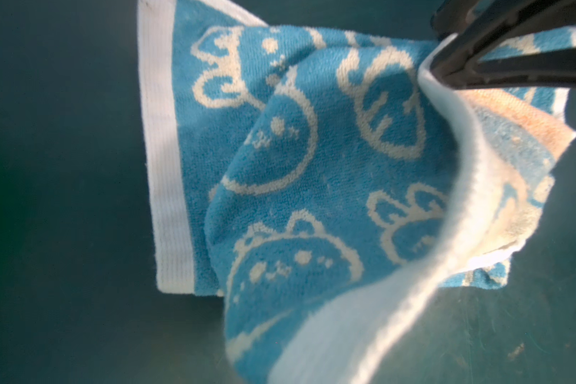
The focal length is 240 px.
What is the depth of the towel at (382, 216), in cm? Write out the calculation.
True span ~ 19.5 cm
Edge pixels: (147, 159), (518, 250)
Apparent span = sqrt((518 - 147)**2 + (250 - 159)**2) = 382 px
Depth = focal length * true span / apparent span = 240 * 19.5 / 382 = 12.3 cm
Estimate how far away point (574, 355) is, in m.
0.169
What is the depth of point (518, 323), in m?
0.160
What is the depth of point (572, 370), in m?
0.169
